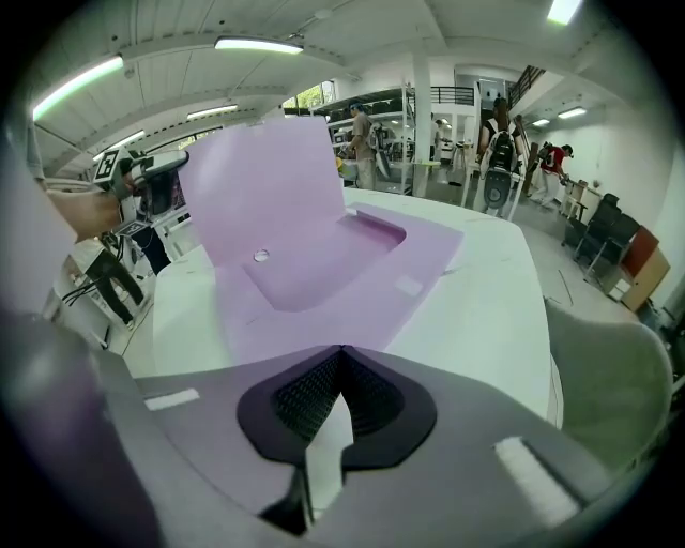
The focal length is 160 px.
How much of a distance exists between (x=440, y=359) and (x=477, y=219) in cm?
38.7

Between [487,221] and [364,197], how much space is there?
14.76 inches

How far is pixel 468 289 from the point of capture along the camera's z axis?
0.189 m

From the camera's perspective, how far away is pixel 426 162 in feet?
7.011

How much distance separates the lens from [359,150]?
2.081 meters

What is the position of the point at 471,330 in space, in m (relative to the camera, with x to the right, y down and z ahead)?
(0.143, 0.069, 0.144)

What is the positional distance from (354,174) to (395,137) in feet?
3.327

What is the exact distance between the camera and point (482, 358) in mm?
118

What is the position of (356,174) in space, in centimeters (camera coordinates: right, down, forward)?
(24.5, -155.6, 249.4)

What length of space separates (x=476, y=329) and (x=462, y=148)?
4.849 m

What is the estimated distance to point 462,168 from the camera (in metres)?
3.233

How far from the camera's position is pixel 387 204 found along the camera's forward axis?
44.5 cm

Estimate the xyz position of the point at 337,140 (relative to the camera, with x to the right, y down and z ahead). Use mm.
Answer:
(-96, -2608, 2823)

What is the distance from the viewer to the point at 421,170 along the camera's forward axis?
8.067ft

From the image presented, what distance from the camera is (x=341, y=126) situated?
2.655 metres

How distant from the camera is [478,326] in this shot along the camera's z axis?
14.4 cm
